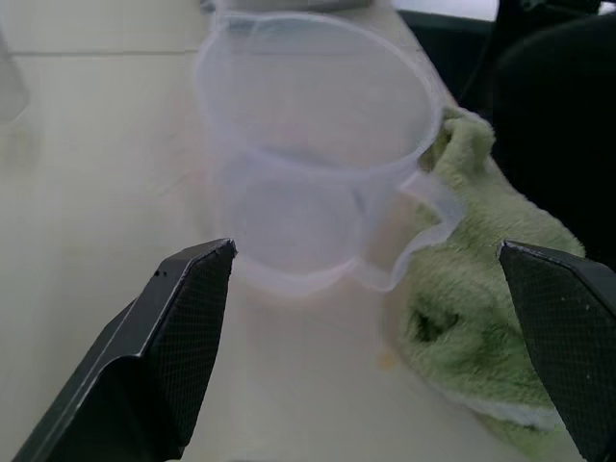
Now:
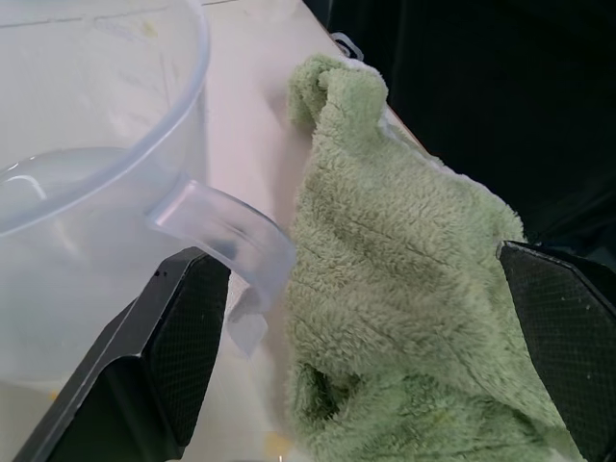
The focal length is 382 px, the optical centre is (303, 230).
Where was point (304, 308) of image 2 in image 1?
[425, 270]
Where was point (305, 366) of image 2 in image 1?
[420, 307]
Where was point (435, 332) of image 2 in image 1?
hidden
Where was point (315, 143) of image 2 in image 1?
[441, 168]
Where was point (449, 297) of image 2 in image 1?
hidden
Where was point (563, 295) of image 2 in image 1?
on the gripper
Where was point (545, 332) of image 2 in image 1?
on the gripper
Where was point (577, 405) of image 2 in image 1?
on the gripper
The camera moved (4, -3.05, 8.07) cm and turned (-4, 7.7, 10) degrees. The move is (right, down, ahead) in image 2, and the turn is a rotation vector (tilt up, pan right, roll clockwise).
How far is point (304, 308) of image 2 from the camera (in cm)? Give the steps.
Same point in image 1: (425, 270)
Lens distortion: small
Corrected for the turn = (425, 270) rotated by (4, -7.7, -10) degrees = (373, 226)
Parallax in y = 226 - 308 = -82 px
Pixels from centre = 226 - 230 = -4 px
Depth = (focal length × move down - pixels from centre × move ahead) / parallax = (382 × (-3.05) - (-4) × 8.07) / (-82) = (-1165.1 - (-32.28)) / (-82) = -1132.82 / (-82) = 13.8 cm
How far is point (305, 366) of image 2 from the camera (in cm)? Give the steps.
Same point in image 1: (420, 307)
Lens distortion: small
Corrected for the turn = (420, 307) rotated by (4, -7.7, -10) degrees = (374, 262)
Parallax in y = 262 - 366 = -104 px
Pixels from centre = 262 - 230 = 32 px
Depth = (focal length × move down - pixels from centre × move ahead) / parallax = (382 × (-3.05) - 32 × 8.07) / (-104) = (-1165.1 - 258.24) / (-104) = -1423.34 / (-104) = 13.7 cm
